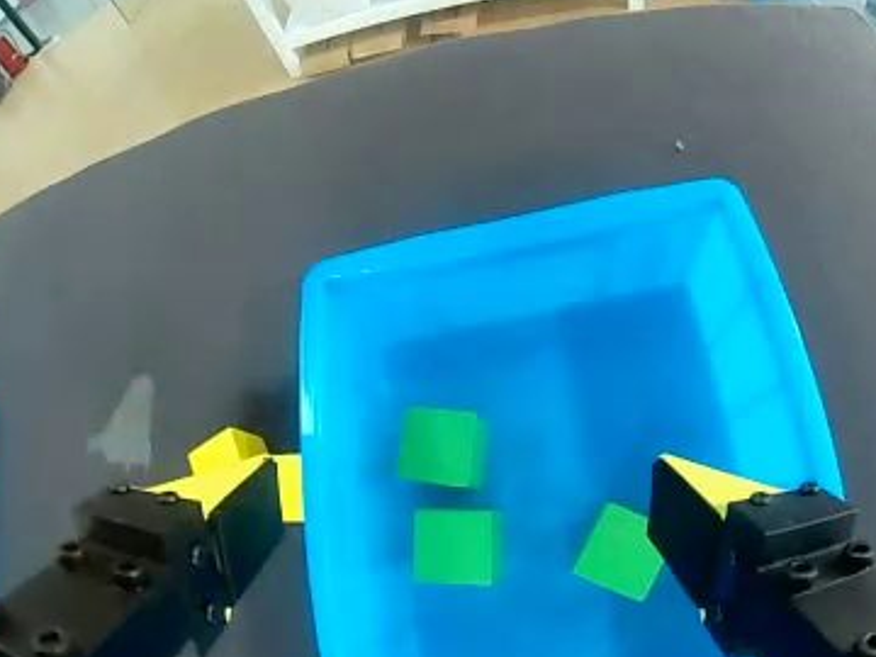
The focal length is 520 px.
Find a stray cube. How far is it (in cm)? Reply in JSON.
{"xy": [444, 441], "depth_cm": 19.1}
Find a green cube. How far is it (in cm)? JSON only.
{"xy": [621, 558], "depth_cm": 15.8}
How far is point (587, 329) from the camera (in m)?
0.228
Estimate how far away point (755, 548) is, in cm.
6.5
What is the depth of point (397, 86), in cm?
33.2
